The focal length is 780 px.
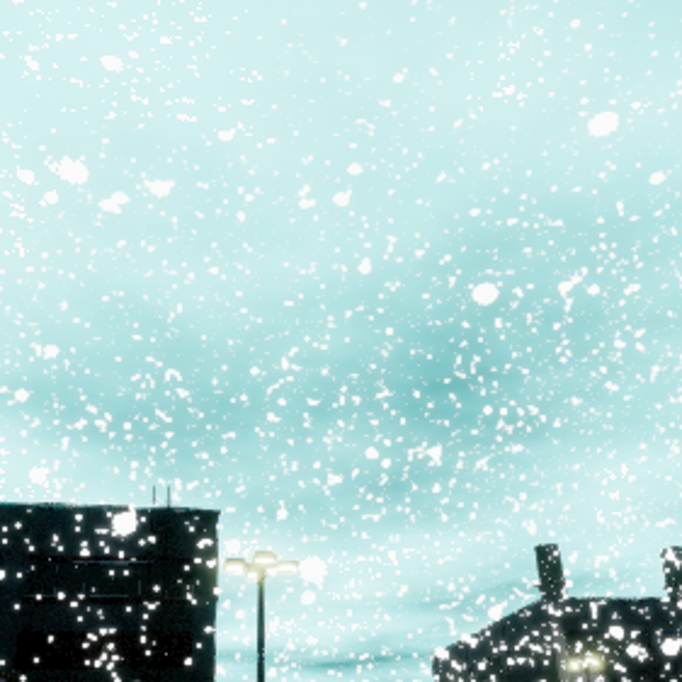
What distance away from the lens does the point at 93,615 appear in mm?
31860

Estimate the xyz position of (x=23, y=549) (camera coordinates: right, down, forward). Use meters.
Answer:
(-13.52, 9.23, 32.50)

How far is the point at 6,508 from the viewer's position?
33.5 metres

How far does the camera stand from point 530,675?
181 ft

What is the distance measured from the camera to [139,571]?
33396mm

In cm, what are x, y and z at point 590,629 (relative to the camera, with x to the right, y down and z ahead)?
(1817, 2144, 5357)

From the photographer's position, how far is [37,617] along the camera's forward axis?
3133 cm

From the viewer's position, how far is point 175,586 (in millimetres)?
33388

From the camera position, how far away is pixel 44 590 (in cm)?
3208

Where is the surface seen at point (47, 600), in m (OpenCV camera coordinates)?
(-12.33, 11.23, 31.78)

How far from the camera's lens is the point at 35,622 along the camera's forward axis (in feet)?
102

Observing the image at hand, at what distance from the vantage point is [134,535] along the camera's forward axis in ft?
112
